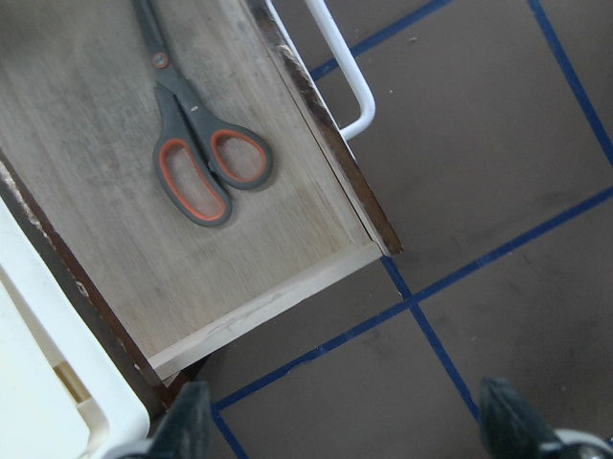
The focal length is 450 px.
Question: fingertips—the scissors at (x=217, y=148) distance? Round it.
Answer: About 21 cm.

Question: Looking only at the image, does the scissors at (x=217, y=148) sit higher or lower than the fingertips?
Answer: Higher.

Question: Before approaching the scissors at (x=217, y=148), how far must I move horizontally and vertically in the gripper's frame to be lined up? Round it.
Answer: 8 cm to the left, 10 cm up.

